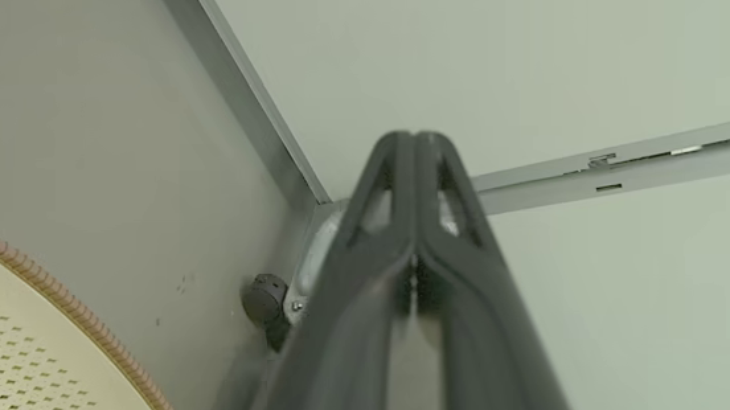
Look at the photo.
Measured from the camera, the farther of the spot at pixel <269, 316> and the spot at pixel <74, 327> is the spot at pixel <269, 316>.
When the spot at pixel <622, 306> and the spot at pixel <312, 19> are compared by camera distance, the farther is the spot at pixel <622, 306>.
In camera coordinates, the spot at pixel <265, 247> has a depth of 95.7 cm.
The spot at pixel <64, 222> and the spot at pixel <489, 106> differ in depth, and the closer of them is the spot at pixel <64, 222>.
The spot at pixel <269, 316> and the spot at pixel <265, 247> are 10.7 cm apart.
